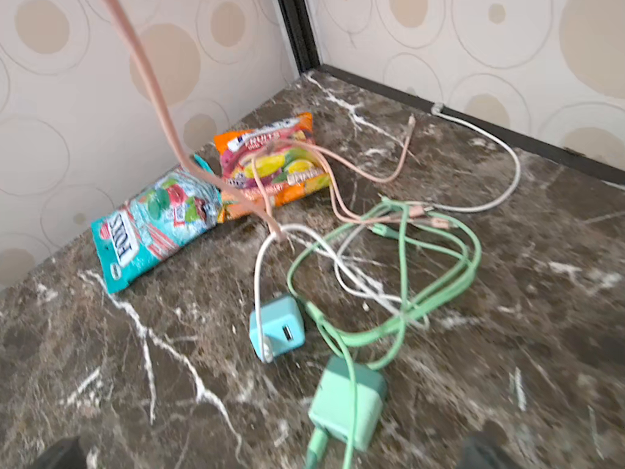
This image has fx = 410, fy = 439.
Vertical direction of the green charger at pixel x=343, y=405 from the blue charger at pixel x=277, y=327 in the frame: down
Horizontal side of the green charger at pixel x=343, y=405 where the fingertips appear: left
